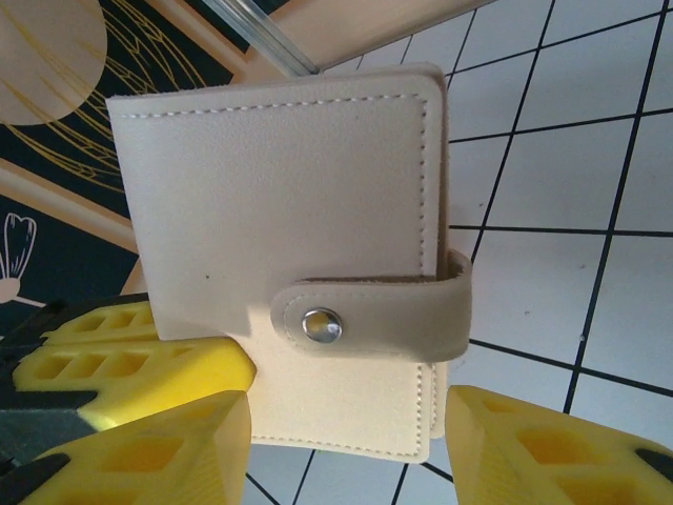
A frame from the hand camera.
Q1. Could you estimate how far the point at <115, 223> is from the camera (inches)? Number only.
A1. 24.7

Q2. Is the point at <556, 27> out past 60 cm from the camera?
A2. no

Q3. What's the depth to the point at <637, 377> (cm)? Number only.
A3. 24.6

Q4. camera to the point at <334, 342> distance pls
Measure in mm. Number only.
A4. 100

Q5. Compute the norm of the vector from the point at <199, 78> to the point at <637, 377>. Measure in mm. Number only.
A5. 709

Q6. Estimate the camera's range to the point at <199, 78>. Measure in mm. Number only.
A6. 691

